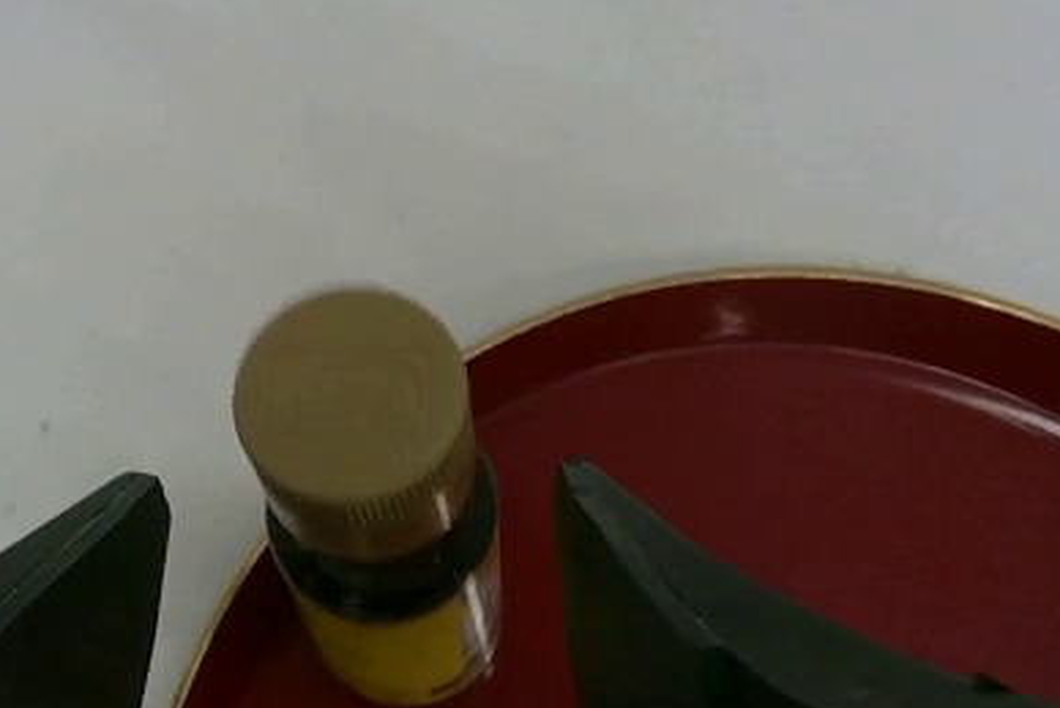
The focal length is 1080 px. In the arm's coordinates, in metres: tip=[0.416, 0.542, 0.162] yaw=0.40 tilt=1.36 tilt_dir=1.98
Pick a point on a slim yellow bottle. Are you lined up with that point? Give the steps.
Slim yellow bottle: at (367, 509)
Going straight down, the gripper lands at: (356, 493)
Error right in the image ≈ 0.004 m
Error up in the image ≈ -0.011 m
Image right, in the arm's axes = (cos(yaw), sin(yaw)) = (cos(0.40), sin(0.40)) = (0.921, 0.389)
Image up, in the arm's axes = (-sin(yaw), cos(yaw)) = (-0.389, 0.921)
Move = error right * image right + error up * image up = 0.004 * (0.921, 0.389) + (-0.011) * (-0.389, 0.921) = (0.008, -0.009) m
Target = tip + move = (0.416, 0.542) + (0.008, -0.009) = (0.424, 0.533) m
Distance to move = sqrt(0.008^2 + (-0.009)^2) = 0.012 m
Lined up (within 0.02 m)? 0.012 < 0.02, so yes
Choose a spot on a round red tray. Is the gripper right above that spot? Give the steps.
Round red tray: at (881, 509)
Going straight down, the gripper lands at: (356, 493)
Error right in the image ≈ 0.121 m
Error up in the image ≈ 0.037 m
Image right, in the arm's axes = (cos(yaw), sin(yaw)) = (cos(0.40), sin(0.40)) = (0.921, 0.389)
Image up, in the arm's axes = (-sin(yaw), cos(yaw)) = (-0.389, 0.921)
Move = error right * image right + error up * image up = 0.121 * (0.921, 0.389) + 0.037 * (-0.389, 0.921) = (0.097, 0.081) m
Target = tip + move = (0.416, 0.542) + (0.097, 0.081) = (0.513, 0.623) m
Distance to move = sqrt(0.097^2 + 0.081^2) = 0.126 m
Lined up (within 0.02 m)? 0.126 >= 0.02, so no
